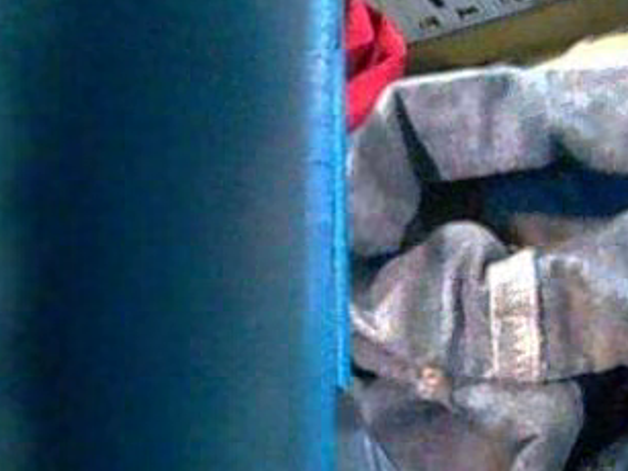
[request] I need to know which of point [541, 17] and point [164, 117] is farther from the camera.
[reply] Point [541, 17] sits farther back.
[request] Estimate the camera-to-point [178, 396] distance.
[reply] The depth is 0.073 meters.
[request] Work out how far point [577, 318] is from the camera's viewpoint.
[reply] 0.214 meters.
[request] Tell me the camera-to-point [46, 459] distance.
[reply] Somewhere near 0.059 meters.
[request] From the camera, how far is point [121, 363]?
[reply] Its depth is about 0.070 meters.
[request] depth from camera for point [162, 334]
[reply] Point [162, 334] sits about 0.072 meters away.
